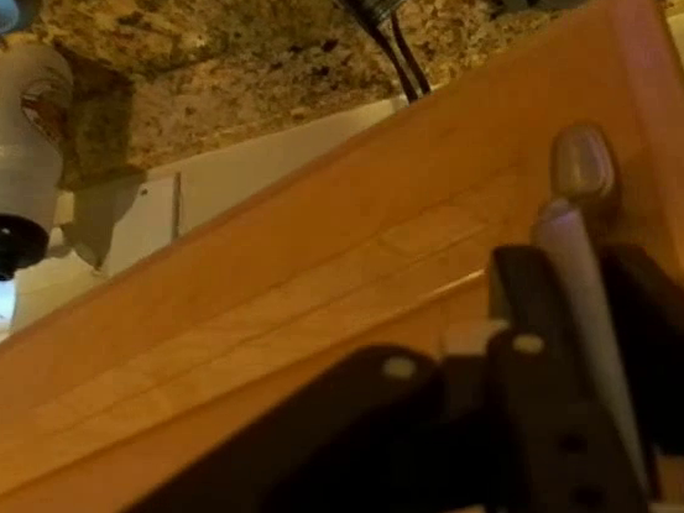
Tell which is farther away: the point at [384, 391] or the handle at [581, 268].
The handle at [581, 268]
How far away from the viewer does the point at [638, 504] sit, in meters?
About 0.087 metres
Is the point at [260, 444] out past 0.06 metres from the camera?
Yes
